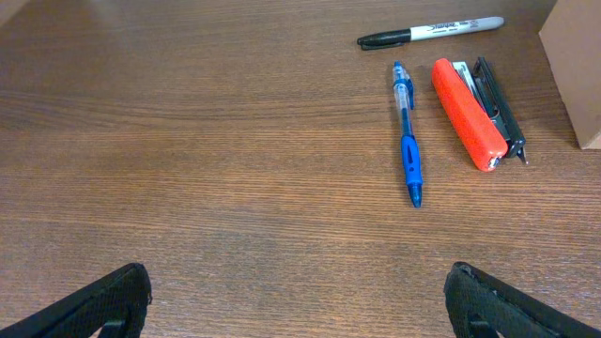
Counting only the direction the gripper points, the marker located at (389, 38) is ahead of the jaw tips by 9.9 in.
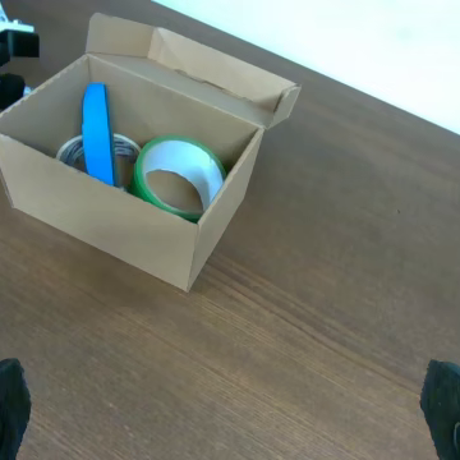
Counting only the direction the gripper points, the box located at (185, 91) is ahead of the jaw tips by 13.8 in.
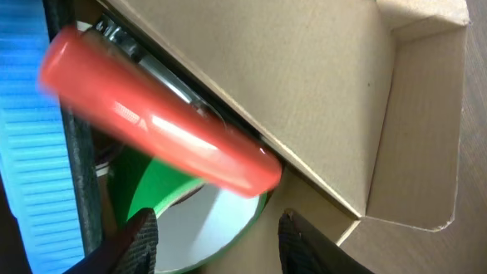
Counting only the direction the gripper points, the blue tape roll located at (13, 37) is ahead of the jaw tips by 0.4 in.
